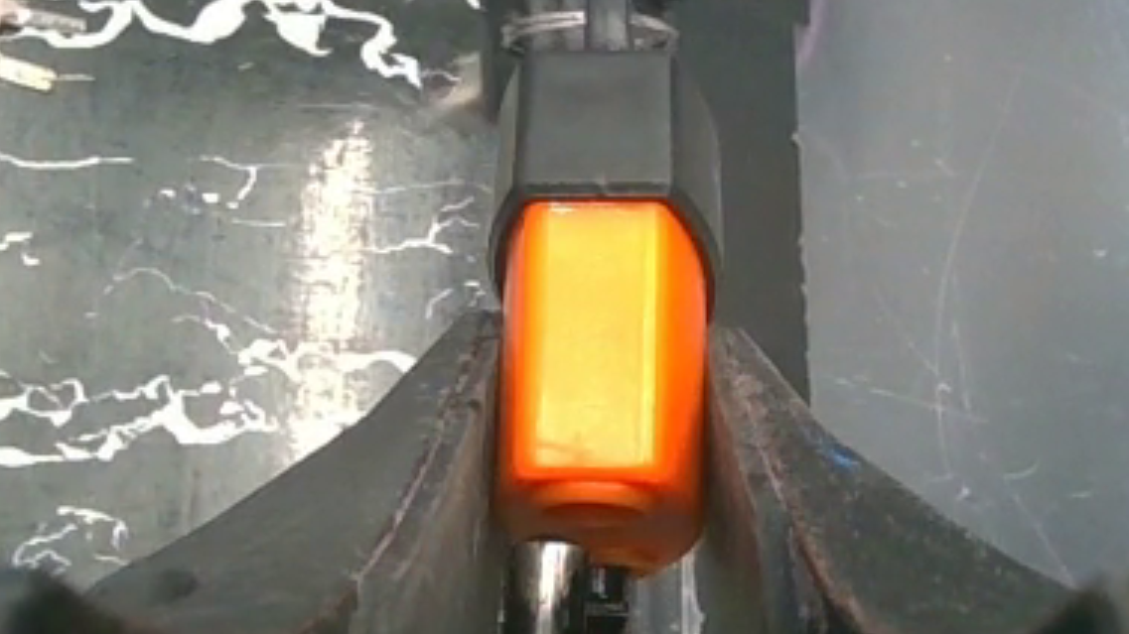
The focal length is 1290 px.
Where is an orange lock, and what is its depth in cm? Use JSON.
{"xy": [603, 272], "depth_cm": 11.4}
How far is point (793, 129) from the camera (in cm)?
52.9
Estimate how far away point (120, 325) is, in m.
0.399
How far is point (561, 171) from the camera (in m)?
0.118
